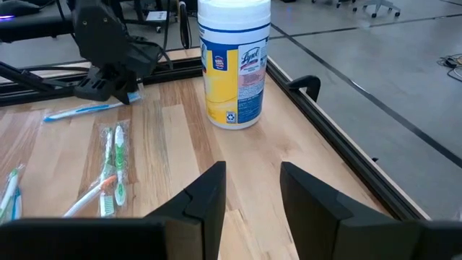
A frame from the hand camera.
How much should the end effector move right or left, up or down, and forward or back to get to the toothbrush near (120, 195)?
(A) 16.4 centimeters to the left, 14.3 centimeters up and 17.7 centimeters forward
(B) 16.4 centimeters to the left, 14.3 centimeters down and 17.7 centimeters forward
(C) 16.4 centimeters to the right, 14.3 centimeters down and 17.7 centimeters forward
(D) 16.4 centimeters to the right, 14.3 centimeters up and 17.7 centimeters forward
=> (B) 16.4 centimeters to the left, 14.3 centimeters down and 17.7 centimeters forward
